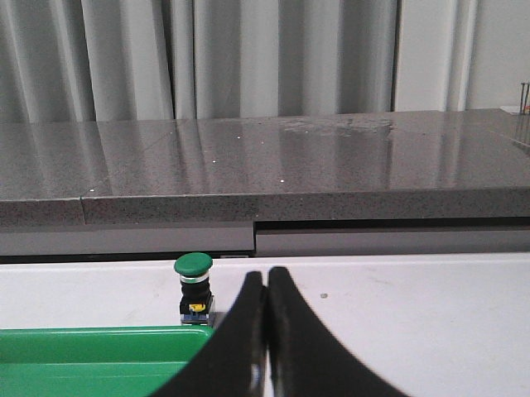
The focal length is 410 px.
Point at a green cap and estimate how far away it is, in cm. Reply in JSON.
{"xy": [194, 264], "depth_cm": 41.1}
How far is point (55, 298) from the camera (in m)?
0.498
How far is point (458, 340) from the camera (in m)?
0.405
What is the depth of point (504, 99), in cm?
109.1
